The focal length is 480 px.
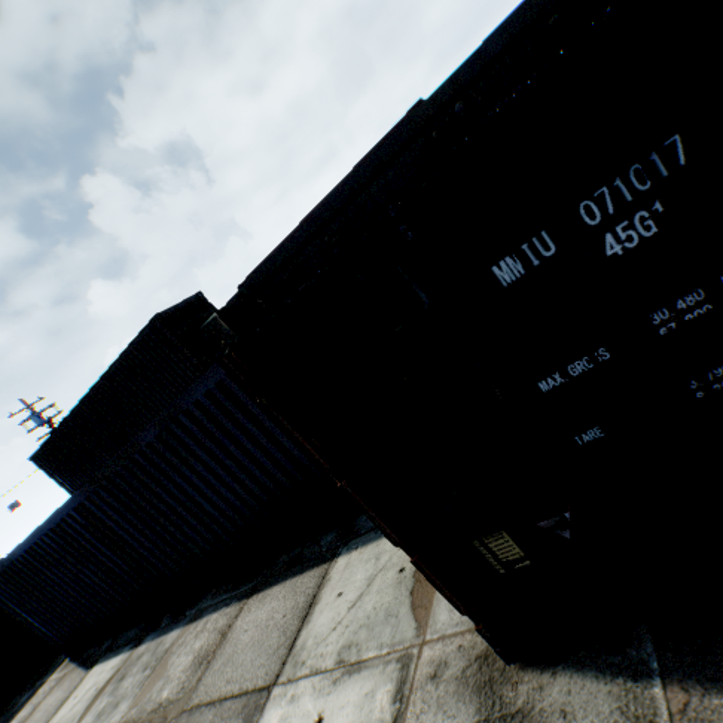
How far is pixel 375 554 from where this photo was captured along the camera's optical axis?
572 centimetres

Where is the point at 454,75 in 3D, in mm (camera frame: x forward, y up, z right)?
(1850, 1068, 361)

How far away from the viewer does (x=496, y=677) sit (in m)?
3.11

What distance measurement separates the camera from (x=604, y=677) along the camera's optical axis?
2.58 meters

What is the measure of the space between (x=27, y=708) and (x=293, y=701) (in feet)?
37.6

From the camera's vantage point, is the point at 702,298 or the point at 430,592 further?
the point at 430,592

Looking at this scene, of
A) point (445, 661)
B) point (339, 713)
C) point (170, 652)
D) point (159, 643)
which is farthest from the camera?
point (159, 643)

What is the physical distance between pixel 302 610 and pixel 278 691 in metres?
1.09

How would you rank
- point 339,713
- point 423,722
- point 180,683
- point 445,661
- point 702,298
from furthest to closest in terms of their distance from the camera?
point 180,683, point 339,713, point 445,661, point 423,722, point 702,298

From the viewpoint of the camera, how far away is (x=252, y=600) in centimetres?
729

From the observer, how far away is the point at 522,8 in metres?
1.70

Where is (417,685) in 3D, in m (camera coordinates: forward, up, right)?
(3.56, -2.56, 0.45)

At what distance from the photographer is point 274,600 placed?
6712mm

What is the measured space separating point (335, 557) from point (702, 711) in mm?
4887

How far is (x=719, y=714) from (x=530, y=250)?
2403 mm

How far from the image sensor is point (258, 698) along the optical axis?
16.4ft

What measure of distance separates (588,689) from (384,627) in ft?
7.38

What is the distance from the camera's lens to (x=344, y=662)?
4433 millimetres

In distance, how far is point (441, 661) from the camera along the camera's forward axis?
3.58 metres

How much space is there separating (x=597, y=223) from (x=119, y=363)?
1944 centimetres

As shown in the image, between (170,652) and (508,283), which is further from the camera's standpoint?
(170,652)

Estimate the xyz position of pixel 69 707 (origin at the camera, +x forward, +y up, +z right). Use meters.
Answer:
(9.42, -6.86, -5.71)
